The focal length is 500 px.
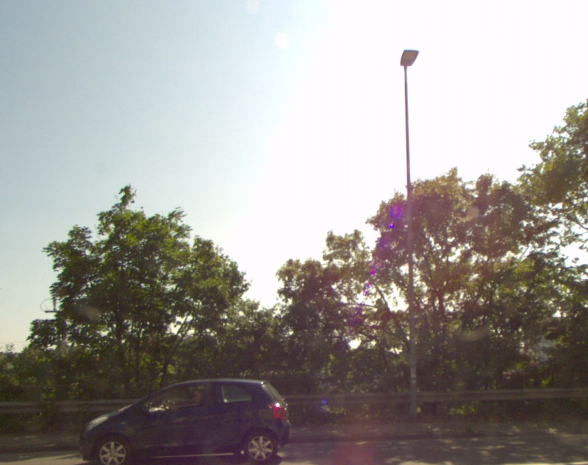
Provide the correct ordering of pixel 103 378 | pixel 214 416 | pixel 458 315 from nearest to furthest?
pixel 214 416, pixel 103 378, pixel 458 315

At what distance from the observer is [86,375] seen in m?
15.9

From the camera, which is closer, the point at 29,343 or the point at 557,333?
the point at 29,343

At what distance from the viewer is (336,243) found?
17861 millimetres

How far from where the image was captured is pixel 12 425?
510 inches

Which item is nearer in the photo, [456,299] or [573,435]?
[573,435]

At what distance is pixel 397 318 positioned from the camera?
15.9m

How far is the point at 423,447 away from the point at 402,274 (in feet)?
25.4

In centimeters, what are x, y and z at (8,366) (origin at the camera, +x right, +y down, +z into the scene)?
(-788, 373, 1427)

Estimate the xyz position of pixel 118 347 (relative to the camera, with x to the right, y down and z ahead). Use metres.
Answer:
(-5.31, 3.53, 15.54)

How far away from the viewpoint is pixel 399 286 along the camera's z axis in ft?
55.4

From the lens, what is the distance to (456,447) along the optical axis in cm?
1022

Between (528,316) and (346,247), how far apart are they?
660 cm

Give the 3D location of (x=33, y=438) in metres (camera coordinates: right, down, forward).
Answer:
(-6.61, 5.19, 12.56)

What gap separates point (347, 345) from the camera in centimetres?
1643

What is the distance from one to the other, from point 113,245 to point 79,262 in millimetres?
1211

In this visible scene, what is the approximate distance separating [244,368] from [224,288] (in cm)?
233

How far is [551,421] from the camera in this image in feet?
41.1

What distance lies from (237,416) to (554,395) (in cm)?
1018

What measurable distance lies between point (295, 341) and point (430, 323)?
14.7ft

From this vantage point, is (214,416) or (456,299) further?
(456,299)

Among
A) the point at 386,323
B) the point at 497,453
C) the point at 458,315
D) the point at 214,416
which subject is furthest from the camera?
the point at 458,315

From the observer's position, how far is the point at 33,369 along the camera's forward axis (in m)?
14.0
